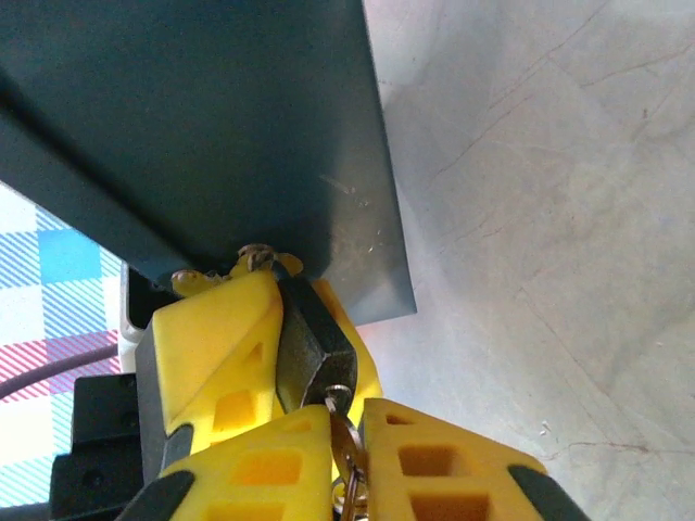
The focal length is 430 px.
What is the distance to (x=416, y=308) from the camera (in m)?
0.222

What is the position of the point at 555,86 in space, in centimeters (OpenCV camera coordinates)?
(6.5, -5.4, 12.9)

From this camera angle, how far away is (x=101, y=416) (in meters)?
0.142

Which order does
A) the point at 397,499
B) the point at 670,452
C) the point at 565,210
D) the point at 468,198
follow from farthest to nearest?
the point at 468,198 > the point at 565,210 > the point at 670,452 > the point at 397,499

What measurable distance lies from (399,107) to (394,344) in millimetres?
134

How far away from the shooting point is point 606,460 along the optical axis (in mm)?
126

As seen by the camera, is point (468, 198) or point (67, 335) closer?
point (468, 198)

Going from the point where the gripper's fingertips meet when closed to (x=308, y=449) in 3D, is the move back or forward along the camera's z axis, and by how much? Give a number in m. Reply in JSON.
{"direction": "back", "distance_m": 0.023}

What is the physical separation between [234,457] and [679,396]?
0.108m

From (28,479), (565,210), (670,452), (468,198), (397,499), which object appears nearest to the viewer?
(397,499)

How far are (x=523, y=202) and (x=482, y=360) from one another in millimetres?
69

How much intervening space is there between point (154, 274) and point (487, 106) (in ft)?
0.426

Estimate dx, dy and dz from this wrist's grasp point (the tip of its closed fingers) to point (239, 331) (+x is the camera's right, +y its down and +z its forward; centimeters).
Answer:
(-2.6, -1.9, 0.9)

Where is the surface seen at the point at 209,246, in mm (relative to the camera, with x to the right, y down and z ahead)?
(-36, -4, 116)

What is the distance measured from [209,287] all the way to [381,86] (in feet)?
0.550

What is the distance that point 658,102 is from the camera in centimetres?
10.3

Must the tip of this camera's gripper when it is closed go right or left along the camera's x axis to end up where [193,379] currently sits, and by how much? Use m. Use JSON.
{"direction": "left", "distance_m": 0.036}

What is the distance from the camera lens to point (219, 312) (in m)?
0.104

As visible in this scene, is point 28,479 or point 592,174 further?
point 28,479

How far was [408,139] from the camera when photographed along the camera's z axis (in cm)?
21.5

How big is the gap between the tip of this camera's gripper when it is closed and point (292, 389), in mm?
17

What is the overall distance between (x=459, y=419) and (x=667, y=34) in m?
0.162

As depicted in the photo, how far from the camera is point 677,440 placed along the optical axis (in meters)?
0.107

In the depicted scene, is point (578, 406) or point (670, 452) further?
point (578, 406)

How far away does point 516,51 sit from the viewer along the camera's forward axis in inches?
5.61

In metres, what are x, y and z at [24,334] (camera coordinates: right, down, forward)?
(-0.494, 0.113, 0.656)

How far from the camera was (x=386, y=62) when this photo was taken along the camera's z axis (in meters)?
0.229
